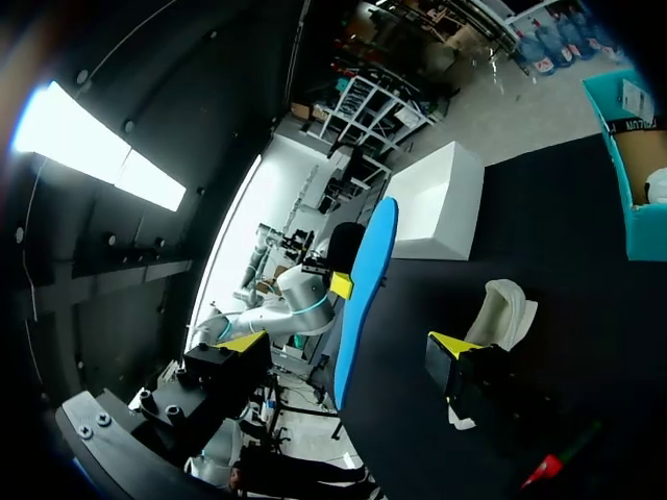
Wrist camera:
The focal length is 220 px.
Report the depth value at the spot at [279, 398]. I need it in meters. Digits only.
1.681
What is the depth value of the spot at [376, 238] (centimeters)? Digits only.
23.5
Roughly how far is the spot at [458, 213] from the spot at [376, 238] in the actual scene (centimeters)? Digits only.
35.6
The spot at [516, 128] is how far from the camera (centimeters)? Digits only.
122.7
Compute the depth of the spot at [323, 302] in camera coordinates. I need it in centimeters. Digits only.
50.3
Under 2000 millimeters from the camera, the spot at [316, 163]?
no
